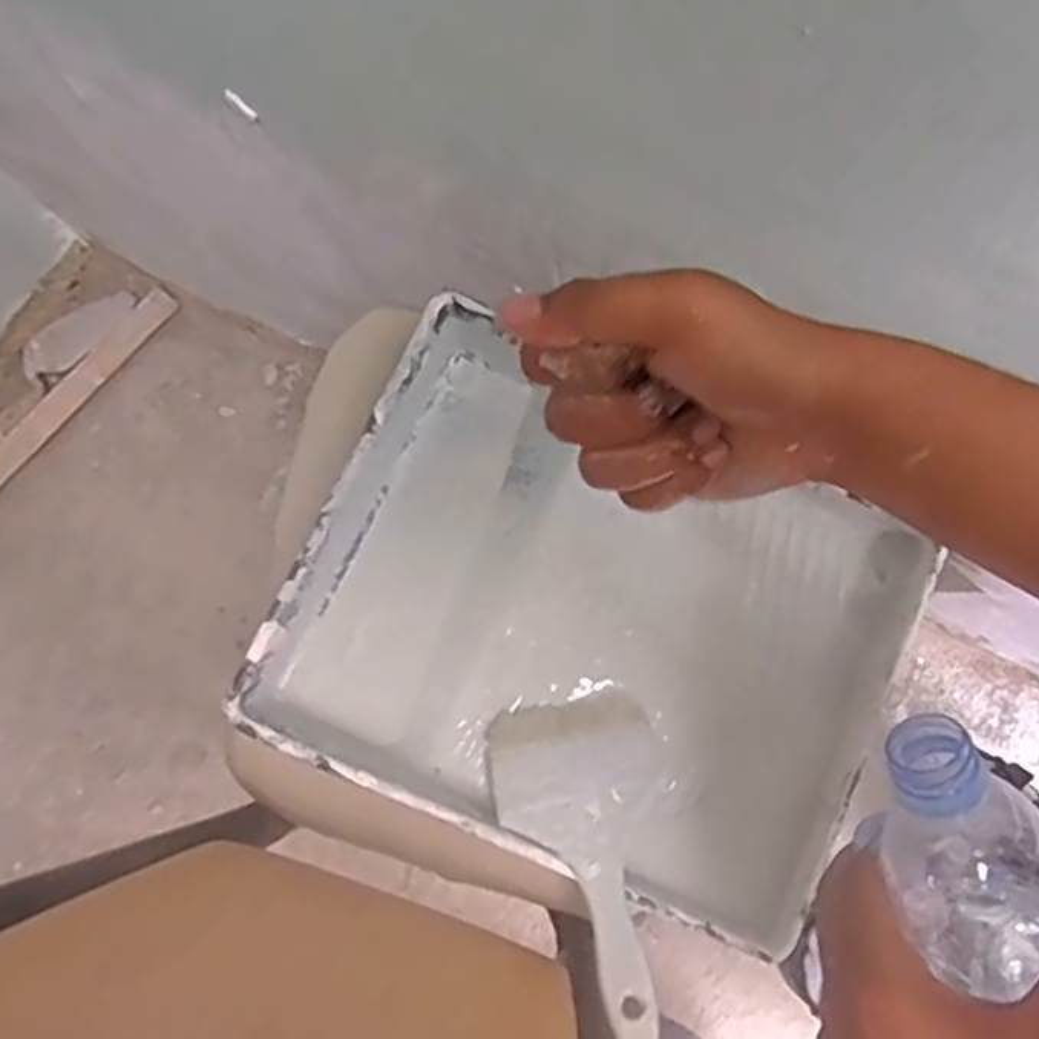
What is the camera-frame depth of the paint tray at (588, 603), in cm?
56.4
